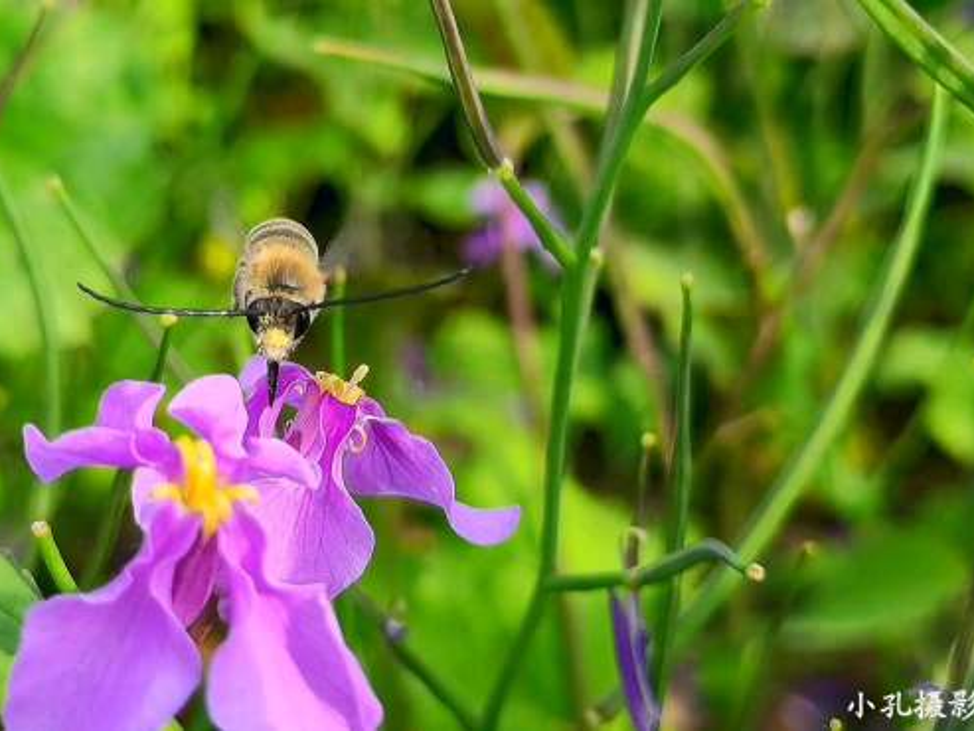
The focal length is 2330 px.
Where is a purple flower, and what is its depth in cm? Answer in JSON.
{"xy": [348, 475], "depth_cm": 16.2}
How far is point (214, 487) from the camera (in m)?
0.141
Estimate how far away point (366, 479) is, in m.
0.161
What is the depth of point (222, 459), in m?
0.142
